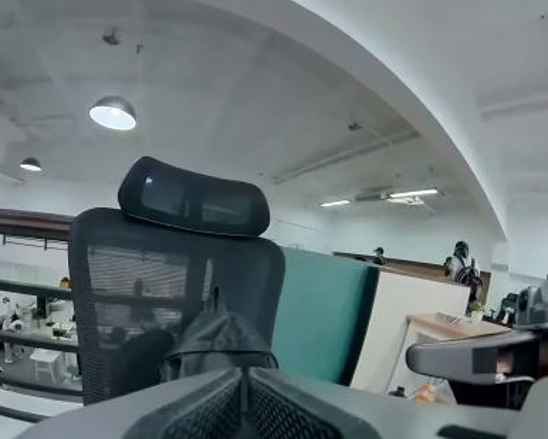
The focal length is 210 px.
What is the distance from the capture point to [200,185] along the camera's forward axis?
0.521 metres

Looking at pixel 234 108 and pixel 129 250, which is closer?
pixel 129 250

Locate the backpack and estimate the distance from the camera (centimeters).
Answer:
[216, 340], 32.0 centimeters

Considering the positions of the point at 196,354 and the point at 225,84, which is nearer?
the point at 196,354

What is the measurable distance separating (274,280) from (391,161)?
193.98 inches

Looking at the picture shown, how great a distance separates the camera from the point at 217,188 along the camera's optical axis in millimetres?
544

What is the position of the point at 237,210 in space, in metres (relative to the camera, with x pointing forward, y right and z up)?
(0.537, -0.090, 0.023)

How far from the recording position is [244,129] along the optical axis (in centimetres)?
422.6

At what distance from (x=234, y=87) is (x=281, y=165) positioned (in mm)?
2568

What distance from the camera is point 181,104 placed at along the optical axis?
3.357m

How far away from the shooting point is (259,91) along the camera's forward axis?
3.294m

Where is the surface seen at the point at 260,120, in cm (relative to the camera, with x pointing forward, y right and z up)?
(395.7, -21.7, 186.3)

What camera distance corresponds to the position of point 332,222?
24.355ft

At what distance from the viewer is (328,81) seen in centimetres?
301.5

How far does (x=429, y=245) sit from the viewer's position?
214.95 inches

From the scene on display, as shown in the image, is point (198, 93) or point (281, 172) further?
point (281, 172)

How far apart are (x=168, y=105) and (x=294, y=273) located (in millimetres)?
3910

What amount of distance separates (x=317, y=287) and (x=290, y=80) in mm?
3286
